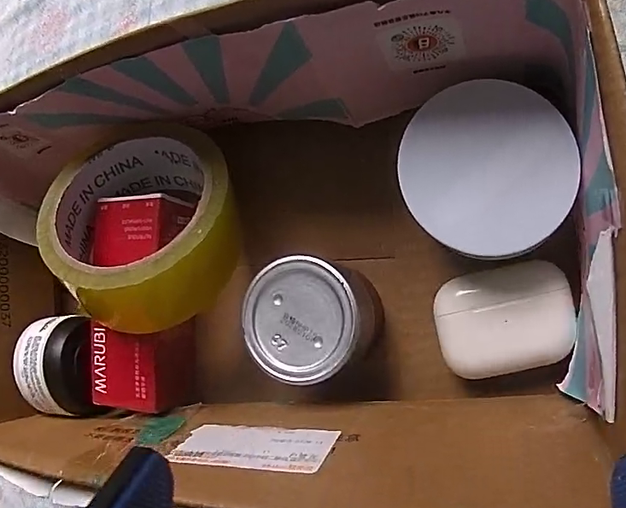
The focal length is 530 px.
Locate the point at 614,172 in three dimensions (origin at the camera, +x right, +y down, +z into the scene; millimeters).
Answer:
(78, -23, 121)

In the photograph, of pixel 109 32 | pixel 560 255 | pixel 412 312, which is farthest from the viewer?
pixel 109 32

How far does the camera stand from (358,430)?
7.62 inches

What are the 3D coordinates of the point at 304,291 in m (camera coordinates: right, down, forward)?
(-0.003, 0.015, 0.212)

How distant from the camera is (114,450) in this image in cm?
19.9

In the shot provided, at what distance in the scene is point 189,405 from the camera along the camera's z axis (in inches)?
9.84

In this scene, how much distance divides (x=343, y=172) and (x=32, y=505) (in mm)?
331

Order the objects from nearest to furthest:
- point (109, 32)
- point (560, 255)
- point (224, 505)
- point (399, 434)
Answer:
point (224, 505) < point (399, 434) < point (560, 255) < point (109, 32)

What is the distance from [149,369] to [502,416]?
0.161m

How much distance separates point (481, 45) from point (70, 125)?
19.9 cm

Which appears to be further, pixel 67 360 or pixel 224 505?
pixel 67 360

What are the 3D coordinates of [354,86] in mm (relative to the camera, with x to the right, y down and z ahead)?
(15, -68, 205)

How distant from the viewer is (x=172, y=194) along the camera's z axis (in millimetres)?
272

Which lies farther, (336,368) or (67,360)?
(67,360)

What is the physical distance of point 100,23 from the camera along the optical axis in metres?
0.328

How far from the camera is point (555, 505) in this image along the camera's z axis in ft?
0.395

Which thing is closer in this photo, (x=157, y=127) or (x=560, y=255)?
(x=560, y=255)

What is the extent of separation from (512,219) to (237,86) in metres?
0.127

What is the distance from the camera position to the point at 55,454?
0.195 metres

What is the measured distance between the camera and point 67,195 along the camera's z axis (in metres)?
0.236

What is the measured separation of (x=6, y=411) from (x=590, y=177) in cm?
30.9

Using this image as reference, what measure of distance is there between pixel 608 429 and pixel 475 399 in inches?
3.20

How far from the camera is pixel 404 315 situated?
0.760 ft
